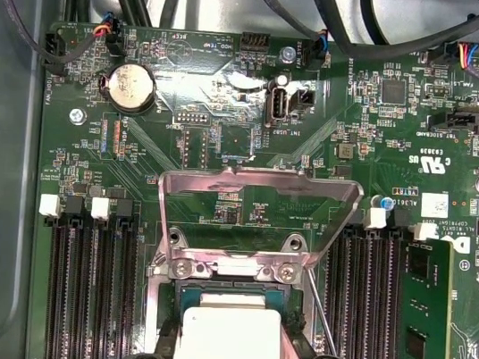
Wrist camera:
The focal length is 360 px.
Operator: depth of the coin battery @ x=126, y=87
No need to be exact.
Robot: Maybe 16cm.
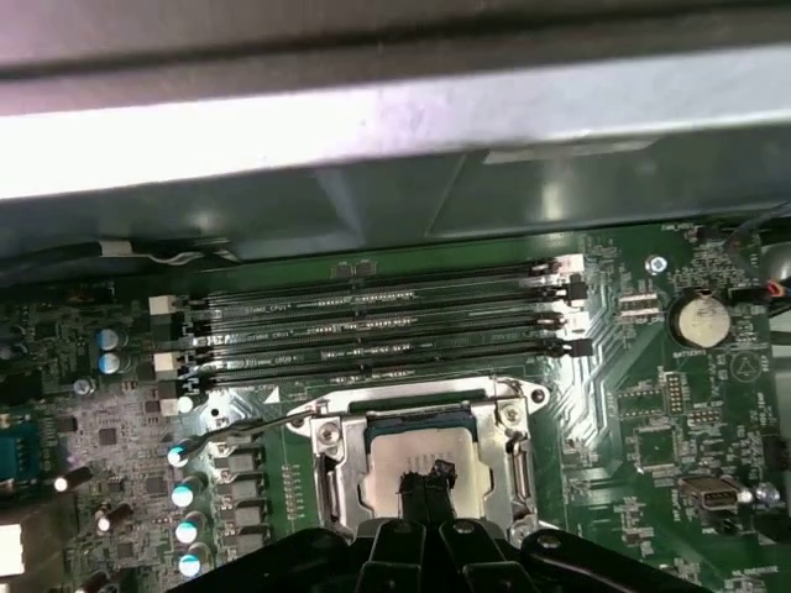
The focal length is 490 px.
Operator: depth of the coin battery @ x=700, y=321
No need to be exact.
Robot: Maybe 19cm.
